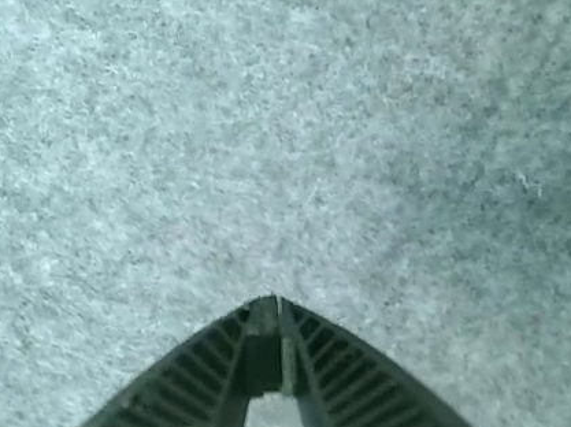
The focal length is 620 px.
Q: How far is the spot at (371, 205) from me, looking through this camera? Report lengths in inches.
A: About 7.3 in from the camera.
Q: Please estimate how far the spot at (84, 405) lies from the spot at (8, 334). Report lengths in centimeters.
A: Somewhere around 3.5 cm.
